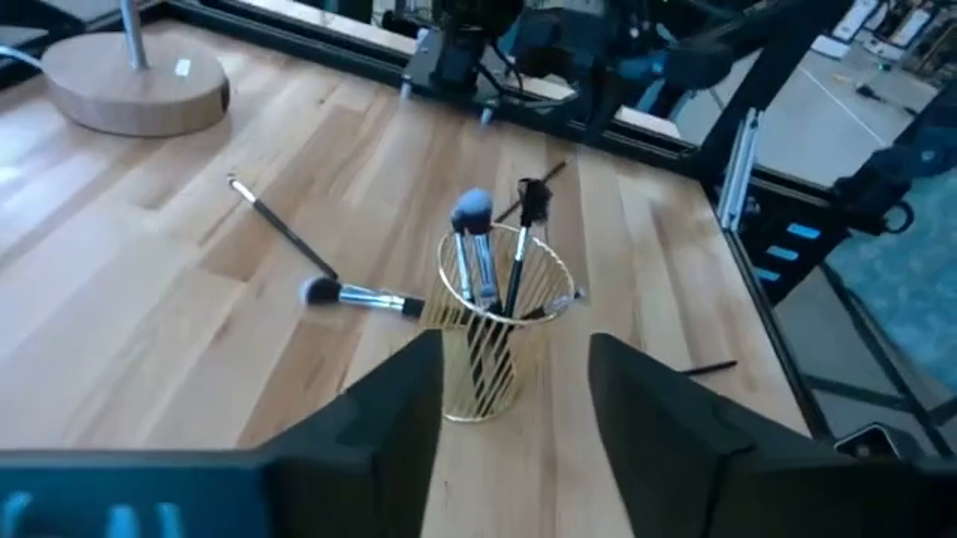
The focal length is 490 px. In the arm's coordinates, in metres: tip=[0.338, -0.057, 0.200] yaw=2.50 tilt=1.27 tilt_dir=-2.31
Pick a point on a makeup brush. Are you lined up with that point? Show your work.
Makeup brush: pixel (533, 189)
Where the gripper would land if lowered straight down: below the picture
Offset right in the picture: about 0.036 m
Offset up in the picture: about 0.181 m
Picture right, in the arm's axes = (cos(yaw), sin(yaw)) = (cos(2.50), sin(2.50)) = (-0.801, 0.598)
Picture up, in the arm's axes = (-sin(yaw), cos(yaw)) = (-0.598, -0.801)
Move = offset right * picture right + offset up * picture up = 0.036 * (-0.801, 0.598) + 0.181 * (-0.598, -0.801) = (-0.137, -0.123) m
Goal = tip + move = (0.338, -0.057) + (-0.137, -0.123) = (0.201, -0.180) m
Distance to move = sqrt((-0.137)^2 + (-0.123)^2) = 0.184 m
Lined up (within 0.02 m)? 0.184 >= 0.02, so no
